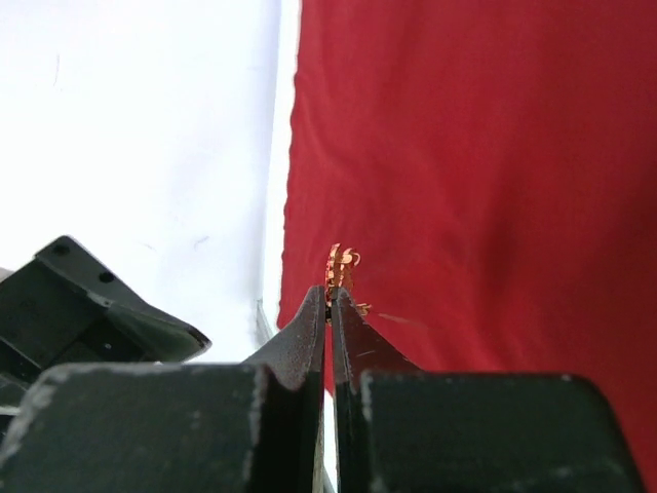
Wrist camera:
The picture puts pixel (533, 231) at a depth of 15.7 cm.
The picture puts pixel (525, 100) at a depth of 16.3 cm.
The picture puts pixel (502, 62) at a depth of 17.6 cm.
The picture puts pixel (385, 281) at a depth of 27.6 cm.
The picture puts pixel (318, 267) at a depth of 41.7 cm.
The picture puts pixel (196, 222) at a depth of 71.5 cm.
The distance from the camera to pixel (270, 351) is 8.6 cm.
